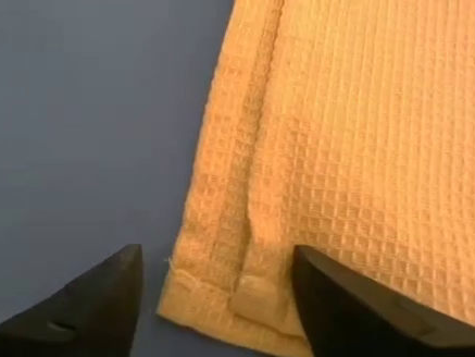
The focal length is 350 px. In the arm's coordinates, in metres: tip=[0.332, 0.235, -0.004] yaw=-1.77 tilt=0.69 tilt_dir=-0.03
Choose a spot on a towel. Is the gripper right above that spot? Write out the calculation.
Towel: pixel (360, 142)
Spot straight below the gripper: (221, 257)
Error right in the picture ≈ 0.046 m
Error up in the picture ≈ 0.036 m
Picture right, in the arm's axes = (cos(yaw), sin(yaw)) = (cos(-1.77), sin(-1.77)) = (-0.198, -0.980)
Picture up, in the arm's axes = (-sin(yaw), cos(yaw)) = (0.980, -0.198)
Move = error right × picture right + error up × picture up = 0.046 × (-0.198, -0.980) + 0.036 × (0.980, -0.198) = (0.026, -0.052) m
Target = tip + move = (0.332, 0.235) + (0.026, -0.052) = (0.358, 0.183) m
Length of the move = √(0.026² + (-0.052)²) = 0.058 m
Lined up (within 0.02 m)? 0.058 ≥ 0.02, so no
